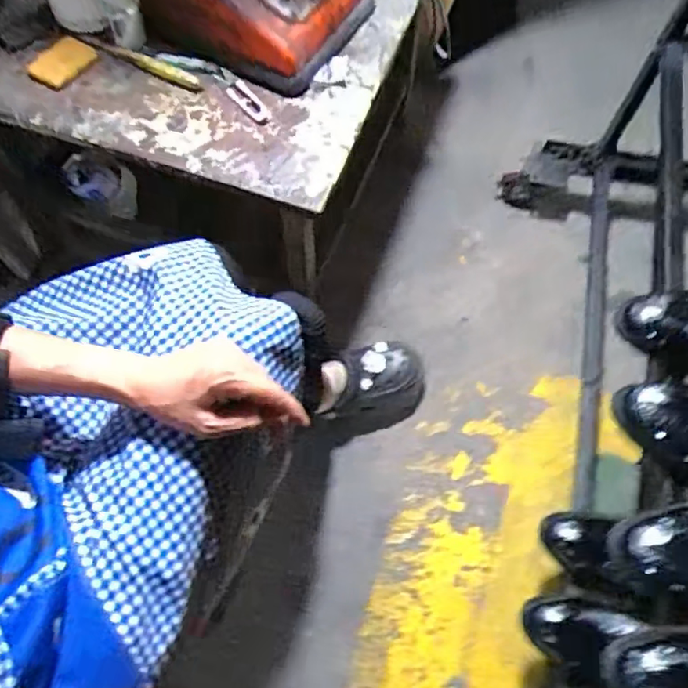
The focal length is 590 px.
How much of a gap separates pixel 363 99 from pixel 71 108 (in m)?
0.340

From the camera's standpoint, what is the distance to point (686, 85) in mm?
831

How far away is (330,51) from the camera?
2.273 ft

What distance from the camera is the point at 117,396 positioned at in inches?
16.77

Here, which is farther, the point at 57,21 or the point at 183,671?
the point at 183,671

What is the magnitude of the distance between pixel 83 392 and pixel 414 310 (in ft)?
2.217

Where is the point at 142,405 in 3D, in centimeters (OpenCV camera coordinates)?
(-14.5, 4.4, 42.5)

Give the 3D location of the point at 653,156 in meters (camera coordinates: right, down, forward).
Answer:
(0.495, -0.300, 0.942)

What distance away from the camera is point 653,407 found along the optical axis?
553 millimetres

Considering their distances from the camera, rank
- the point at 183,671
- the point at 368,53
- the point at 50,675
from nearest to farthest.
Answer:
the point at 50,675 < the point at 368,53 < the point at 183,671

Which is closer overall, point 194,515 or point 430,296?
point 194,515

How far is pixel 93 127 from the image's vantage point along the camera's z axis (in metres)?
0.674

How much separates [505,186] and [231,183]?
59.8 centimetres

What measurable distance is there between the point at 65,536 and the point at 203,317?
193 millimetres

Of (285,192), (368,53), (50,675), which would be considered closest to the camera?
(50,675)

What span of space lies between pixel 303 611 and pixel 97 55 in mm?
782

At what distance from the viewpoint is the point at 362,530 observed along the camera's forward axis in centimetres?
87.8

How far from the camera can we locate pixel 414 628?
0.826 meters

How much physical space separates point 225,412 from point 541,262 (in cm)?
80.2

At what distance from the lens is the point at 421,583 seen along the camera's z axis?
2.788 ft

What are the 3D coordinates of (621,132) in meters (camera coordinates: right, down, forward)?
(0.439, -0.334, 0.931)

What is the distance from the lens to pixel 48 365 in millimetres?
420

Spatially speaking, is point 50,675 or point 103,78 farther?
point 103,78
